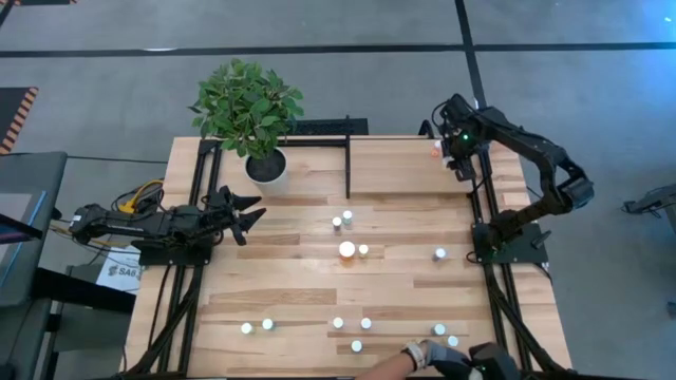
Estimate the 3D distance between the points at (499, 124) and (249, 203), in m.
0.662
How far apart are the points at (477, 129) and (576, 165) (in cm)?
21.5
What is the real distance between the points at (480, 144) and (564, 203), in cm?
25.0
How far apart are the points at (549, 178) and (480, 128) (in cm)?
19.8
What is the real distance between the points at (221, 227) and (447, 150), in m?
0.688
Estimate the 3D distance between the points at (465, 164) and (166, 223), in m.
0.820
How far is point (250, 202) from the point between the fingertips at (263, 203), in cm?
3.8
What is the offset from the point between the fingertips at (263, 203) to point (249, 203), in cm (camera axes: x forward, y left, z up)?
1.1, 4.0, 0.0
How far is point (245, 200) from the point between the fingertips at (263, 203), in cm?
4.9
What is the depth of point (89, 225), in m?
0.842
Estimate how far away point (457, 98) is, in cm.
87.6
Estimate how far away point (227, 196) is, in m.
0.939
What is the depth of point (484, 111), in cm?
80.7
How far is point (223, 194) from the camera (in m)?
0.848
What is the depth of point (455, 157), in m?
0.971
